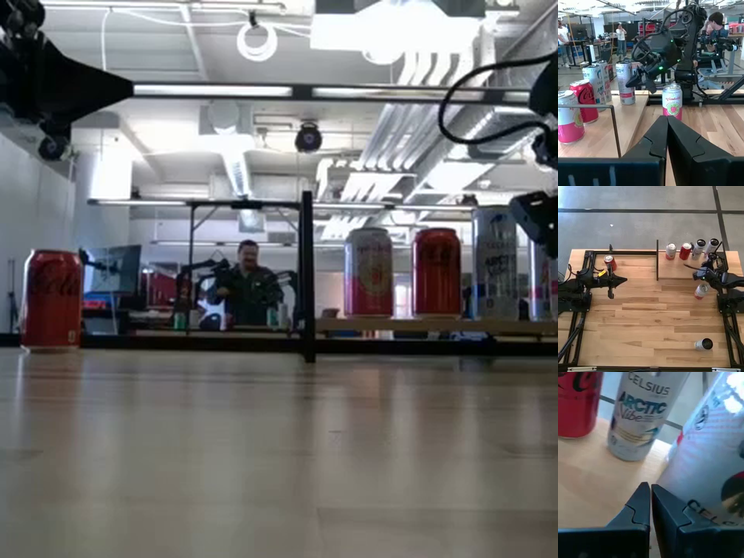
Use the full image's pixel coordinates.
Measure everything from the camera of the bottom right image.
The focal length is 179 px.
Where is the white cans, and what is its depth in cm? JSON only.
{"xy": [639, 410], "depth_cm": 16.0}
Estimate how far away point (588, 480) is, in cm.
19.3
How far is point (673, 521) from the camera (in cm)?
6.3
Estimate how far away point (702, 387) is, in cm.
266.7
